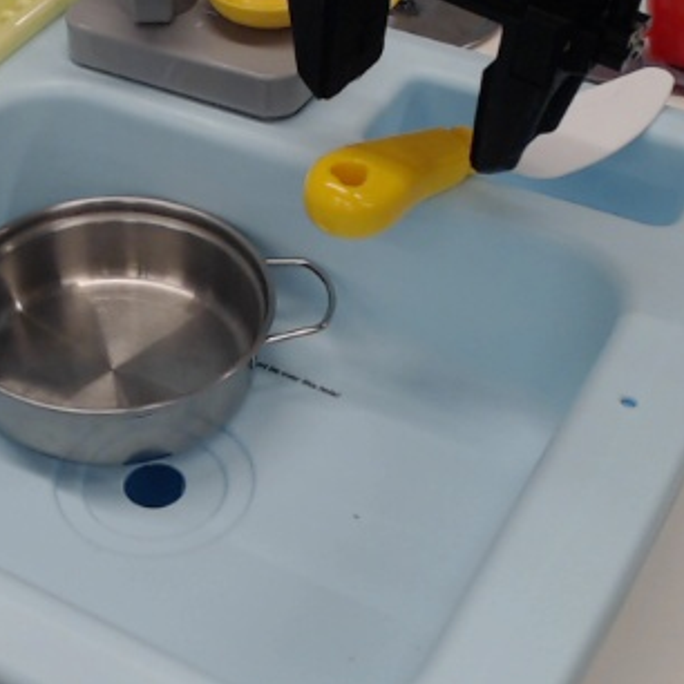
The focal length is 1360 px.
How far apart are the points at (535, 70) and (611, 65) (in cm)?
1.7
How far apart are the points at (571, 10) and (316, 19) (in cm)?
7.0
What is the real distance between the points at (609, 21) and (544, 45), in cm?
1.5
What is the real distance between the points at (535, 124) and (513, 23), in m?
0.028
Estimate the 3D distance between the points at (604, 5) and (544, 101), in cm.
2.5
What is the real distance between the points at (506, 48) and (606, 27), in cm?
2.2
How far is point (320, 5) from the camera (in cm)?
34.6
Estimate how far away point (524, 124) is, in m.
0.327
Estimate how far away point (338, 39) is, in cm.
36.0
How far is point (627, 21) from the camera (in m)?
0.305
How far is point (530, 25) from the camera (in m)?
0.307
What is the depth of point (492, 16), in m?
0.325
